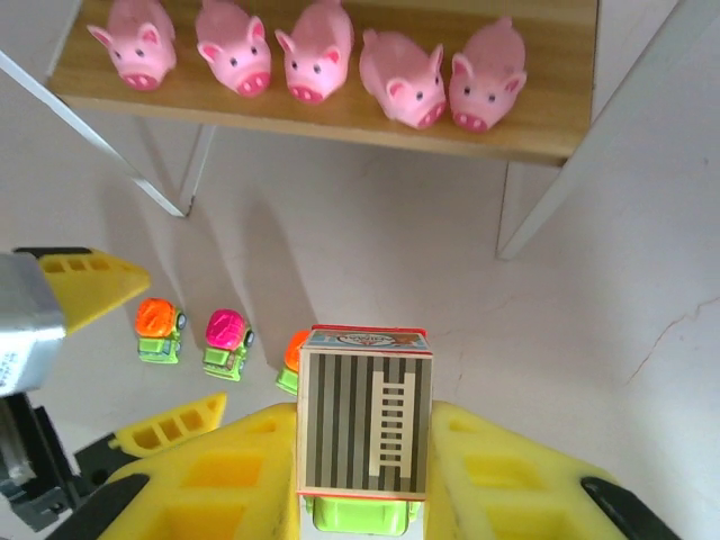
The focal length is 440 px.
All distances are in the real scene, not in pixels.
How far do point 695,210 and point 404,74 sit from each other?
0.306m

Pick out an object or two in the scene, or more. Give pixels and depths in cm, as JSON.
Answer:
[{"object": "striped-top green car", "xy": [362, 417], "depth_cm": 8.3}]

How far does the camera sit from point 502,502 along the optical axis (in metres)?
0.058

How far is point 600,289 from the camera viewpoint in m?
0.349

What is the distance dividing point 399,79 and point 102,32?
0.147m

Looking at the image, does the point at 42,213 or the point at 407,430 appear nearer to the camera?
the point at 407,430

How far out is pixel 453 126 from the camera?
213 mm

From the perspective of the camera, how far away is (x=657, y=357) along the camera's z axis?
332 mm

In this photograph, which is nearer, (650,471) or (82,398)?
(650,471)

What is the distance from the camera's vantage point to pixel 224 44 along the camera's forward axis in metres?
0.209

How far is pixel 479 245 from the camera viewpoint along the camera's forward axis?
0.366 meters

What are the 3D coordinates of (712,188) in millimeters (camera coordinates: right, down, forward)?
(294, -68, 363)

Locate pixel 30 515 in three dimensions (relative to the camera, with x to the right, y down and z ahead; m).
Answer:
(-0.140, 0.105, 0.188)

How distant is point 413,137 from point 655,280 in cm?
25.7

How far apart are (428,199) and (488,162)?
2.51 inches

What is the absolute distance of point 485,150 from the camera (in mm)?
215

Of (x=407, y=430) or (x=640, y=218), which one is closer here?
(x=407, y=430)

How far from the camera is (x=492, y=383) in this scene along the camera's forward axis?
1.107 ft
